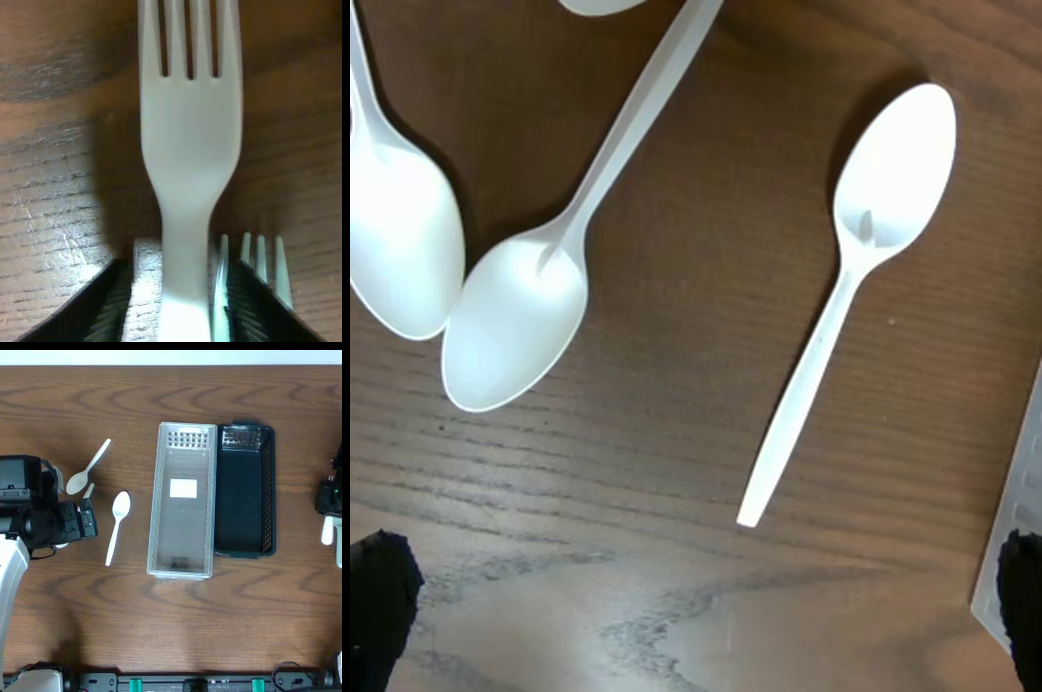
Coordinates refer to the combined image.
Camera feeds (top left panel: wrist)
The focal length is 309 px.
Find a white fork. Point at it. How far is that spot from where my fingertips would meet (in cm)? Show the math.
Where the fingertips would meet: at (176, 283), depth ~ 9.5 cm
White fork: at (189, 142), depth ~ 8.0 cm
Forward = object depth - fingertip depth = 8.0 - 9.5 = -1.5 cm
Right of the fingertips ~ 0.3 cm
Down from the fingertips ~ -4.2 cm
Straight-line distance = sqrt(forward**2 + right**2 + down**2) = sqrt((-1.5)**2 + 0.3**2 + (-4.2)**2) = 4.5 cm
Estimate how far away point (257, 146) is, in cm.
8.6
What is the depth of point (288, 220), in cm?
9.3
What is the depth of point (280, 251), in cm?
9.6
